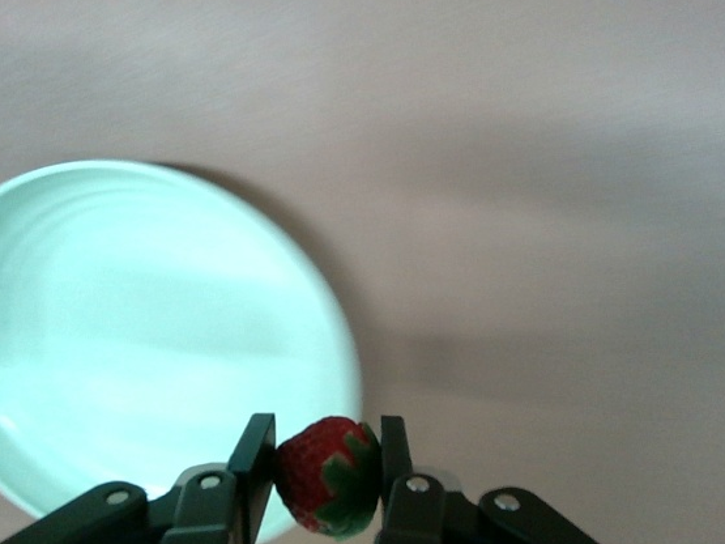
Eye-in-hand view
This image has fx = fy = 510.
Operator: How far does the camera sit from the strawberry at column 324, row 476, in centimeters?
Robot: 13.2
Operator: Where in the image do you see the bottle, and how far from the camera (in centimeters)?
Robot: bottle not visible
